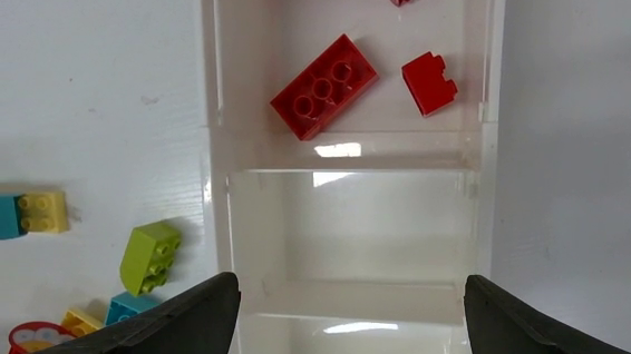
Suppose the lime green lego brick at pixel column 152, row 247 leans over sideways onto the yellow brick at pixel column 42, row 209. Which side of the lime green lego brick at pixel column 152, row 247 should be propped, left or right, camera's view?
left
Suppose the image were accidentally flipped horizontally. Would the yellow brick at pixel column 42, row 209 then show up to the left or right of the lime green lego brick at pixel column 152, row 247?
right
